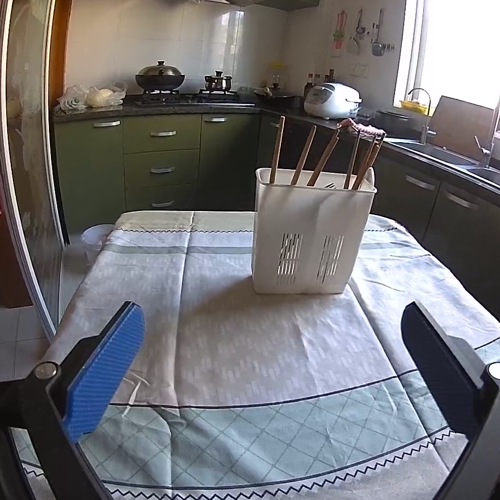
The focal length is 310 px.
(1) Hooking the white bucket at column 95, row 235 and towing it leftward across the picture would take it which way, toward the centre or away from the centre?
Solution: away from the centre
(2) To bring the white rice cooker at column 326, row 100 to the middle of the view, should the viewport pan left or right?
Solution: right
